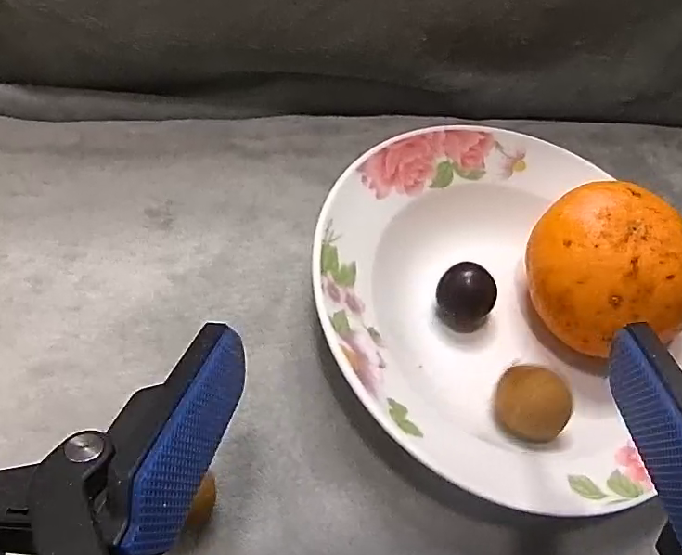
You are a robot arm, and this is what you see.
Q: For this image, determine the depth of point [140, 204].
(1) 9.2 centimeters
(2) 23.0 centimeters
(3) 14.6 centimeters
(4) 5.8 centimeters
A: (2)
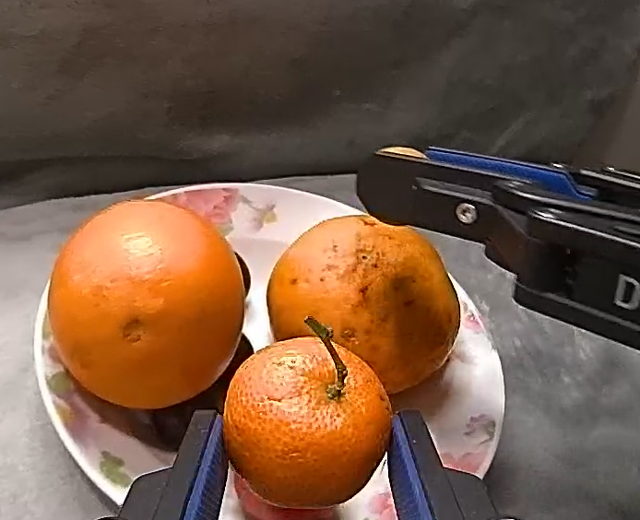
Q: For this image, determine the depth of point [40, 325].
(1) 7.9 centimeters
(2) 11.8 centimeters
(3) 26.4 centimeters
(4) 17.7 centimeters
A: (4)
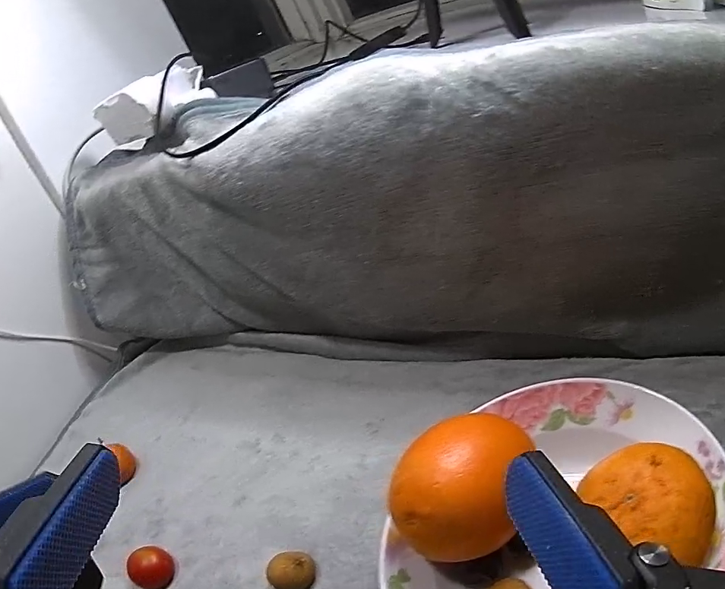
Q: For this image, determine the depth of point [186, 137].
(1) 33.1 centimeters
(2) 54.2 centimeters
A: (1)
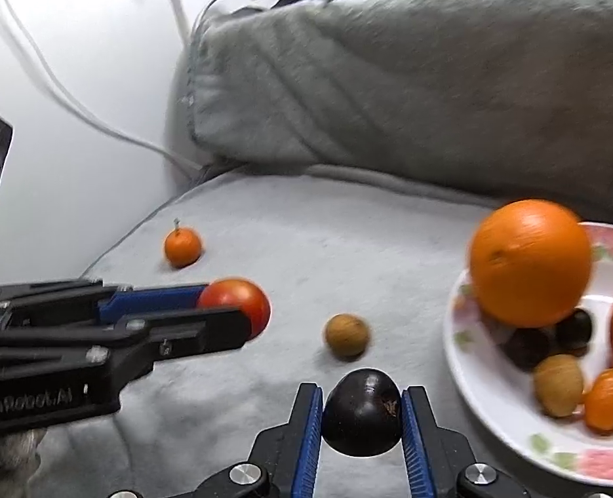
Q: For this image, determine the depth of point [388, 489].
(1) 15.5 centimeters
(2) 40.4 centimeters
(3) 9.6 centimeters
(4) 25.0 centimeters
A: (1)
